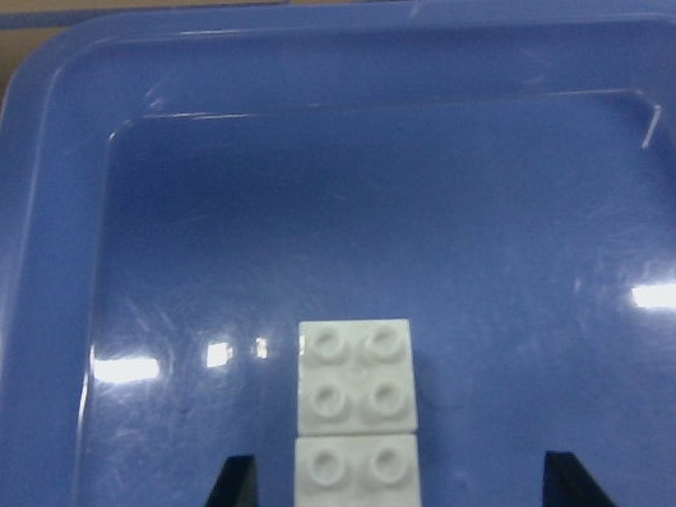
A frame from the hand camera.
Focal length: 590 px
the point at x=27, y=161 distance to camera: 182 millimetres
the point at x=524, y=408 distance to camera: 180 millimetres
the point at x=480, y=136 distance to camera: 231 millimetres
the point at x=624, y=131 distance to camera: 233 millimetres
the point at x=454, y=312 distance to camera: 195 millimetres
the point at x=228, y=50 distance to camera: 216 millimetres
